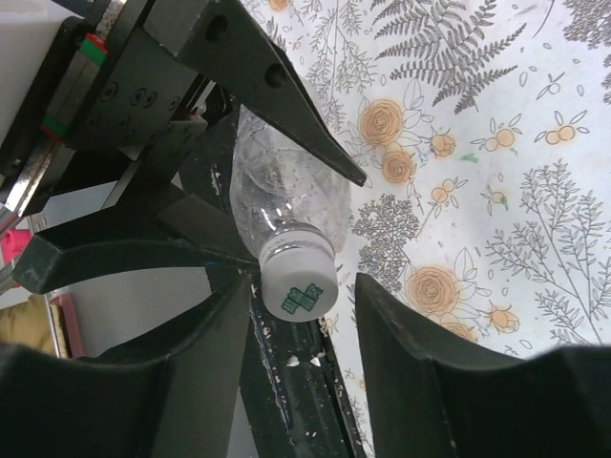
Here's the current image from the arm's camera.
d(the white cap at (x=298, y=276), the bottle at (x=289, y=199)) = 4.0 centimetres
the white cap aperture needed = 2.8 centimetres
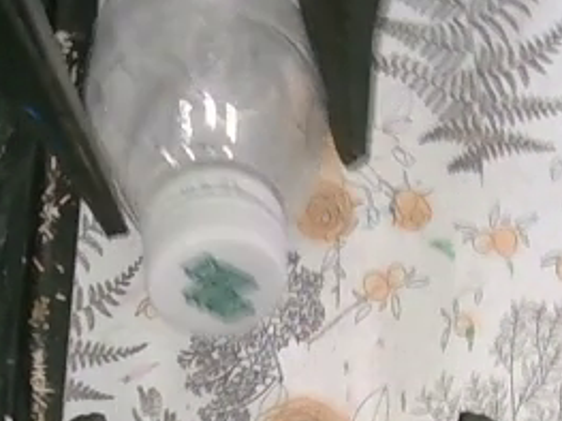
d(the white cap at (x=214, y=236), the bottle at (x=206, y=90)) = 4.3 centimetres
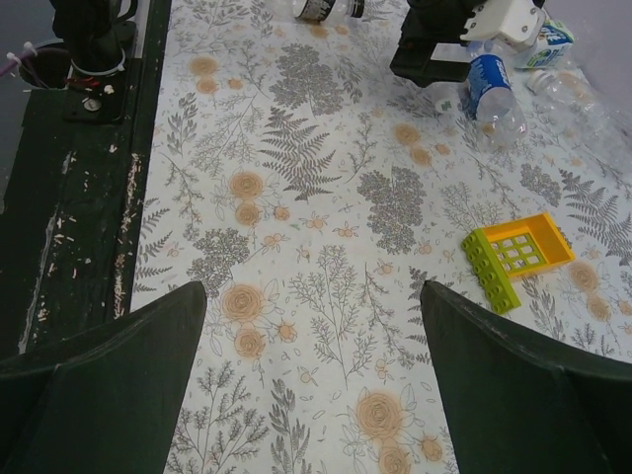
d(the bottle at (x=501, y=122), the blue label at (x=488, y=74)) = 7.0 centimetres
